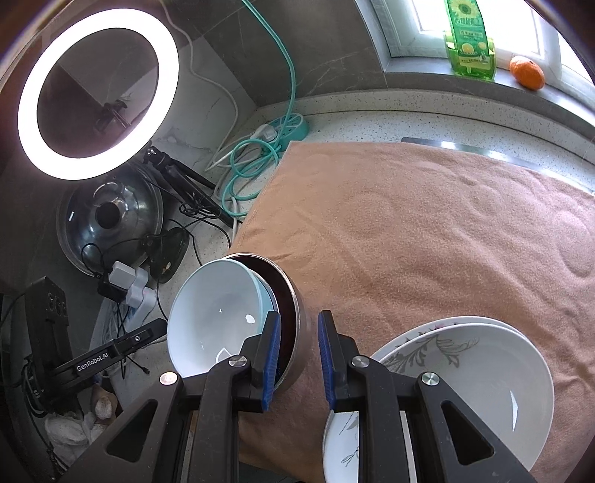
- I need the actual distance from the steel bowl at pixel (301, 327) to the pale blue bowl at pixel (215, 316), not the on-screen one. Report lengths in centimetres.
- 8.4cm
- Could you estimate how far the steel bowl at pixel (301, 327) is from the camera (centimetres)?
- 16.3cm
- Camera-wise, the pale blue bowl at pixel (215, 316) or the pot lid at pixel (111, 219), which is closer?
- the pale blue bowl
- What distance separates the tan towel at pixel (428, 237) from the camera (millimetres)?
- 205mm
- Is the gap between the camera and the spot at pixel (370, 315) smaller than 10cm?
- no
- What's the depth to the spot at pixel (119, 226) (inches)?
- 17.0in
